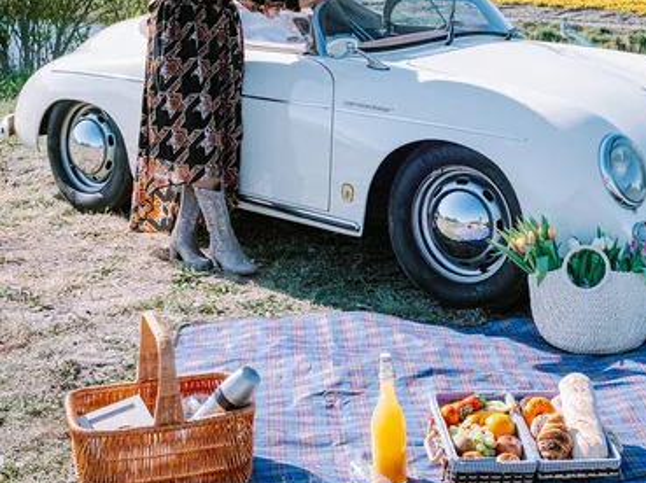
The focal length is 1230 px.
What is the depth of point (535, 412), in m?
4.10
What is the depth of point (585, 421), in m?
3.94
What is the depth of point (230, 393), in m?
3.66
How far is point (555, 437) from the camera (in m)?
3.85
